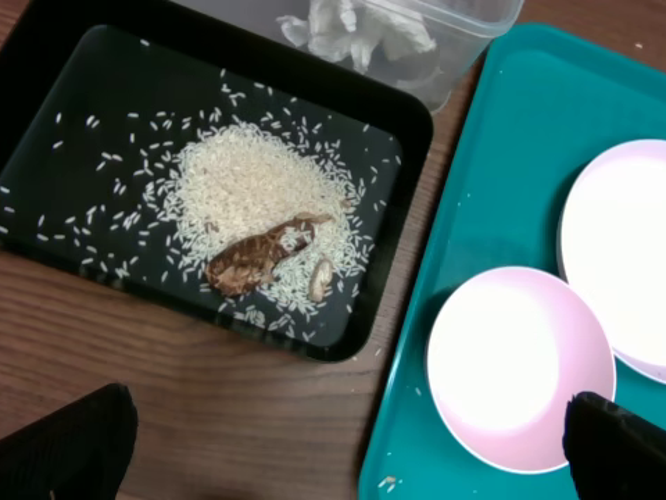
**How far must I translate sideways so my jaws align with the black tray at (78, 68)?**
Left 0.192 metres

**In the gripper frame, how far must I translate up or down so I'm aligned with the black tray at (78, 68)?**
Up 0.049 metres

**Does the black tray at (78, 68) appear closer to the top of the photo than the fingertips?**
Yes

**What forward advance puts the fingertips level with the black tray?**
0.265 metres

